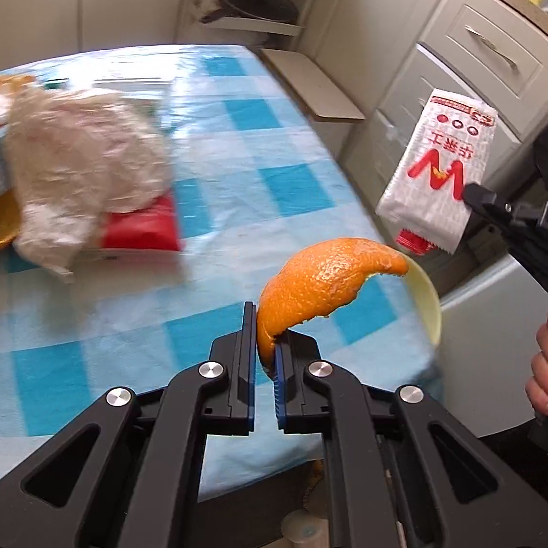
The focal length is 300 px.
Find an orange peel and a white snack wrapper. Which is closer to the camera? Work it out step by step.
Orange peel: pixel (322, 276), depth ≈ 9.7 cm
White snack wrapper: pixel (437, 173), depth ≈ 19.1 cm
Compare the depths: 9.7 < 19.1
Closer to the camera: orange peel
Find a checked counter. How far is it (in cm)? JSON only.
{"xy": [77, 356], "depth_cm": 14.7}
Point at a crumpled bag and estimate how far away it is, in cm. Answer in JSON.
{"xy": [82, 173], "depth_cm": 16.6}
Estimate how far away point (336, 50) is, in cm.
76.8
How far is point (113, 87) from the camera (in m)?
0.213
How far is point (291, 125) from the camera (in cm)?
31.9
